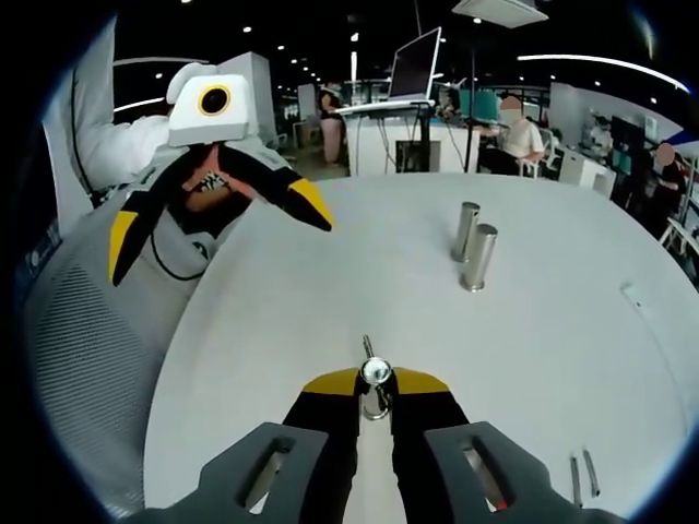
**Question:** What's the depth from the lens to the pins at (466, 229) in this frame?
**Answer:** 0.220 m or so.

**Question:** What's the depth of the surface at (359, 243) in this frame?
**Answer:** 0.281 m or so.

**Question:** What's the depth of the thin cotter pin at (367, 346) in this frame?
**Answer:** 0.165 m or so.

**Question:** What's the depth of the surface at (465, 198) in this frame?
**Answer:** 0.380 m or so.

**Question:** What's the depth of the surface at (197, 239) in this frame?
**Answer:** 0.692 m or so.

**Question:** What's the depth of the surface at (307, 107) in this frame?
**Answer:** 3.948 m or so.

